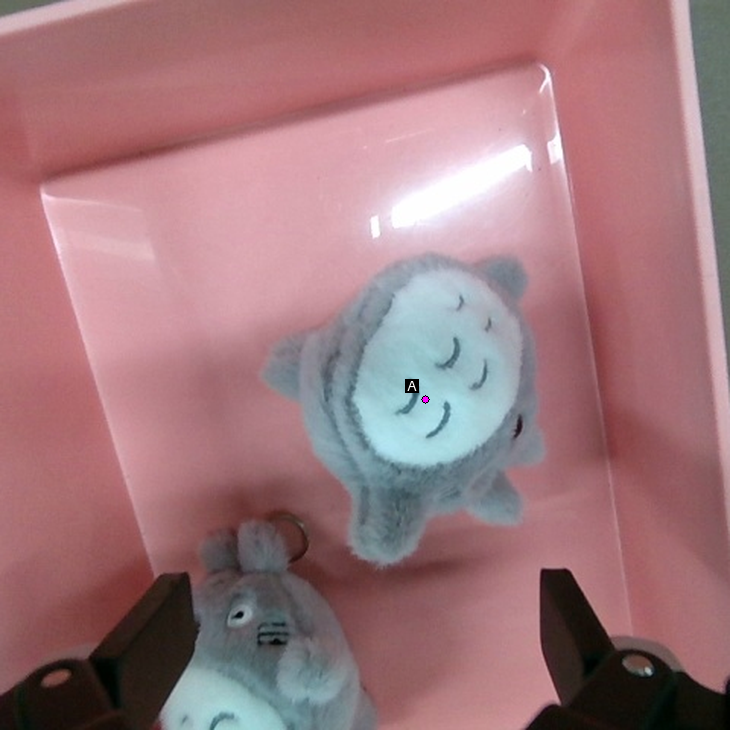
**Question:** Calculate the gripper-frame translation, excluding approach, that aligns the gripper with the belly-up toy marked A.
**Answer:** Shift 0.7 inches right and 1.9 inches up.

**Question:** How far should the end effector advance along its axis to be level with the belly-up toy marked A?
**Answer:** 0.8 inches or so.

